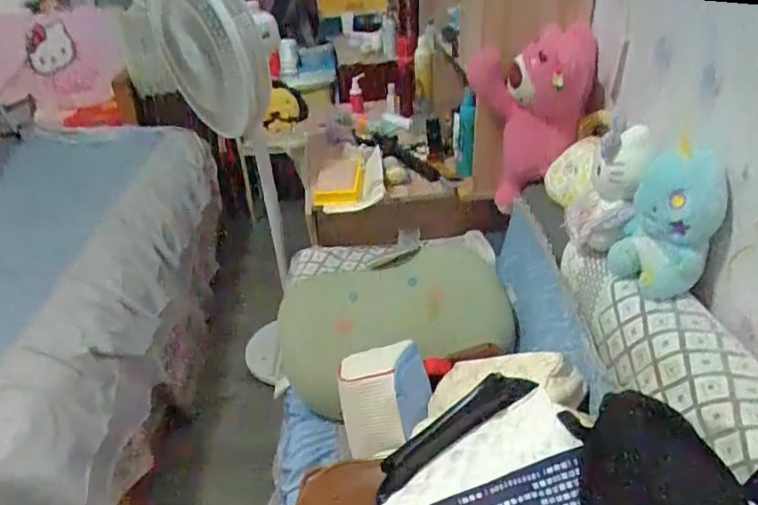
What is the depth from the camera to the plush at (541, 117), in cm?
120.1
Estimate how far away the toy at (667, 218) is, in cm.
83.7
